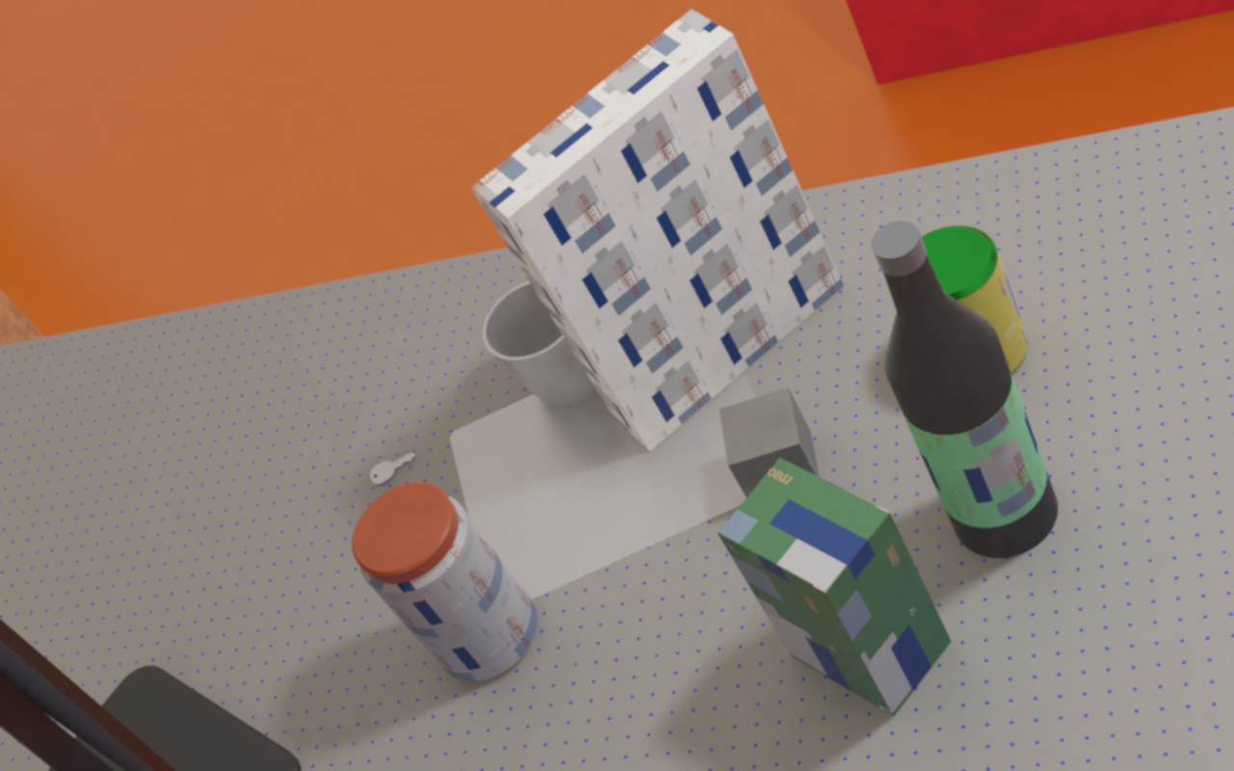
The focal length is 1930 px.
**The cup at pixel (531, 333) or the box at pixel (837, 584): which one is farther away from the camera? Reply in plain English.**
The cup sits farther back.

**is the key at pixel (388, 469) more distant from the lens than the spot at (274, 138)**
nope

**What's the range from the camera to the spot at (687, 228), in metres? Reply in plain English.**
Maybe 1.44 meters.

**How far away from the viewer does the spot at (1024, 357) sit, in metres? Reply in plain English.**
1.46 meters from the camera.

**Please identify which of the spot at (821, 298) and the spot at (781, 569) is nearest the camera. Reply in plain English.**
The spot at (781, 569).

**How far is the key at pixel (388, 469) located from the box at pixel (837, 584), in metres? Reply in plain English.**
About 0.55 meters, straight-line.

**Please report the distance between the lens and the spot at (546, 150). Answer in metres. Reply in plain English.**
About 1.37 meters.

